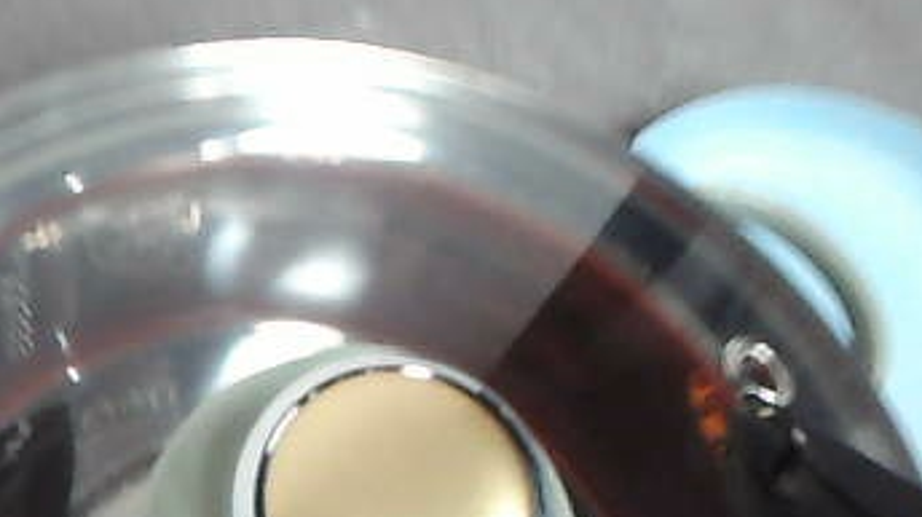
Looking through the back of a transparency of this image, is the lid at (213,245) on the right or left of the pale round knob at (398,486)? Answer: Right.
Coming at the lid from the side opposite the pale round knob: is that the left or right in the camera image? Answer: Left.
